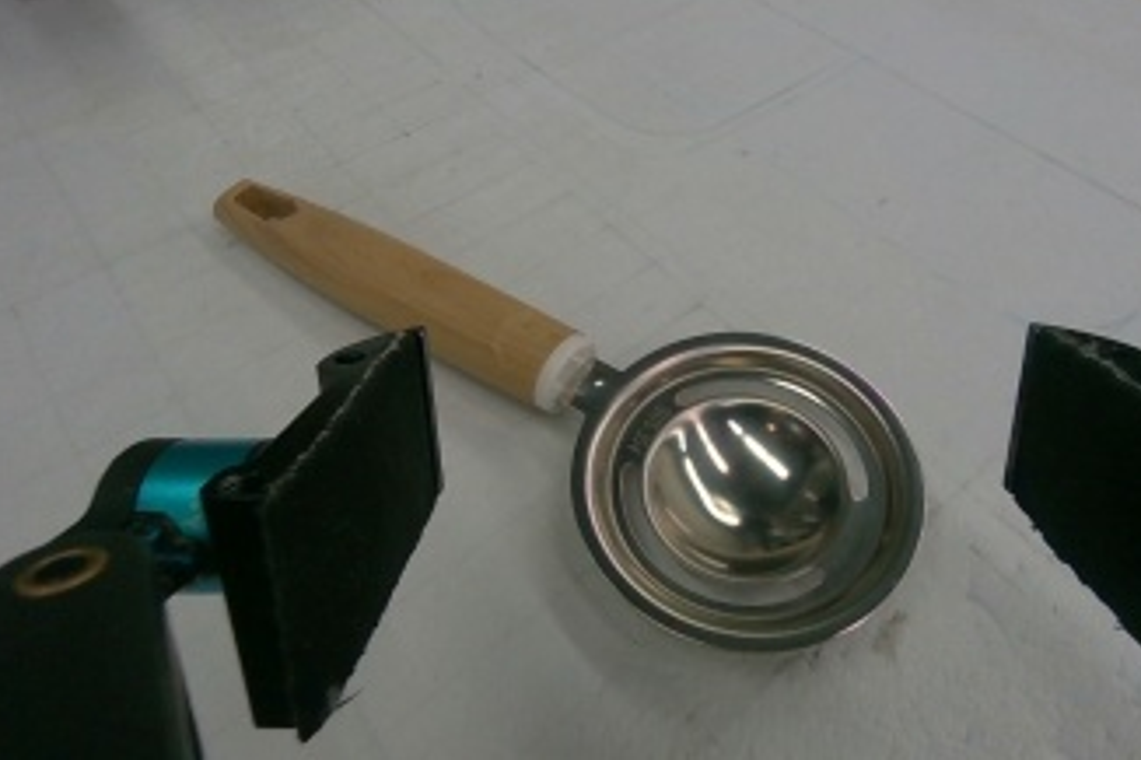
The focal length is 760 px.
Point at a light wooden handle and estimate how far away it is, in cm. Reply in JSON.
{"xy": [372, 274], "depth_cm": 18.5}
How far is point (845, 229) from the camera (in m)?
0.226
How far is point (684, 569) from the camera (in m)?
0.152
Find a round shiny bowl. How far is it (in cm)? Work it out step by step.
Location: (743, 464)
Edges: (575, 492), (922, 492)
Size in pixels = 922 - 575 = 347 px
Real size ≈ 7.2 cm
Distance from the camera = focal length * real size / size in pixels = 760 * 7.2 / 347 = 15.8 cm
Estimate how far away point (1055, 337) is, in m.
0.092
